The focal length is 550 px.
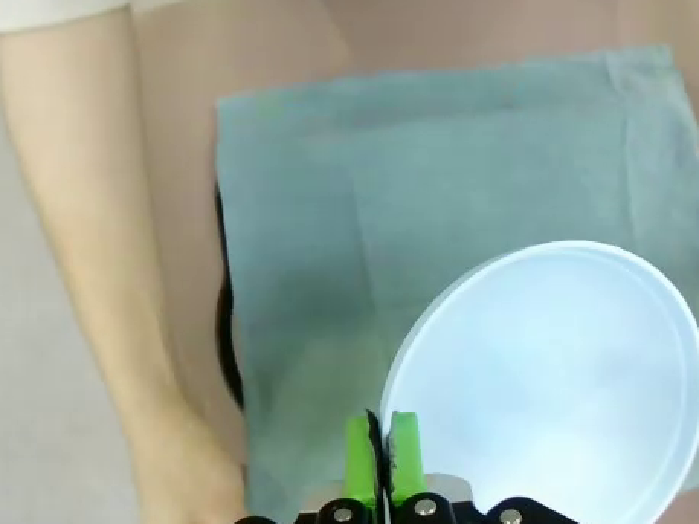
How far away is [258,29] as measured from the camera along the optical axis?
0.426 meters

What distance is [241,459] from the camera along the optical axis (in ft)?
1.372

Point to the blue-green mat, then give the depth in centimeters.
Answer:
(476, 242), 43.2 centimeters

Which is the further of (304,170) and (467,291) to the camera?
(304,170)

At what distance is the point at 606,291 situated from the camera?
0.165 m

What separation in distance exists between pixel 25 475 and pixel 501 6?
4.725 feet

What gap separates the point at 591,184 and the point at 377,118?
0.632 feet

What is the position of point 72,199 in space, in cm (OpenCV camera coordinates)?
(-14.2, -3.2, 25.9)

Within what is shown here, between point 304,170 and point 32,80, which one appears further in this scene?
point 304,170

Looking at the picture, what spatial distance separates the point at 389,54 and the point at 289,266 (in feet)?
0.634

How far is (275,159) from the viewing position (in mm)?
420

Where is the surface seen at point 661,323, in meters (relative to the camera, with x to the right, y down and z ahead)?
(0.105, 0.021, 0.165)

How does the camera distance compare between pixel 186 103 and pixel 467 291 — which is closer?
pixel 467 291

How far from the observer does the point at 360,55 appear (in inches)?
17.08

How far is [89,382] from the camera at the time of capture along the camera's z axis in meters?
1.191

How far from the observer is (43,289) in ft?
3.892

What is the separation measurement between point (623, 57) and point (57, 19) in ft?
1.552

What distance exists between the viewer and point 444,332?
16.2 centimetres
